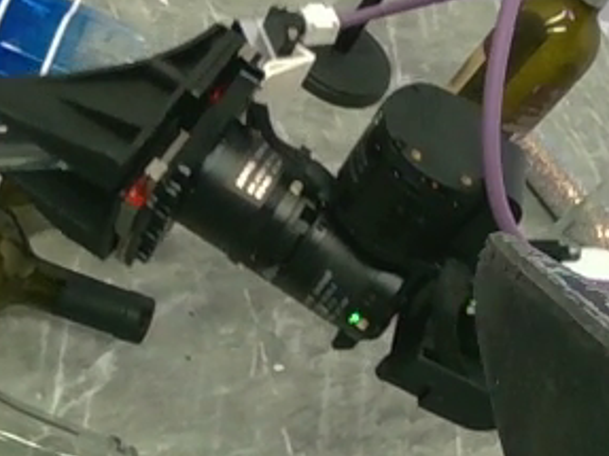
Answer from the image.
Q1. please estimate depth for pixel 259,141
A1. Depth: 42.3 centimetres.

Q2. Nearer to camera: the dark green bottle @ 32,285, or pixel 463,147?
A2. The closer one is pixel 463,147.

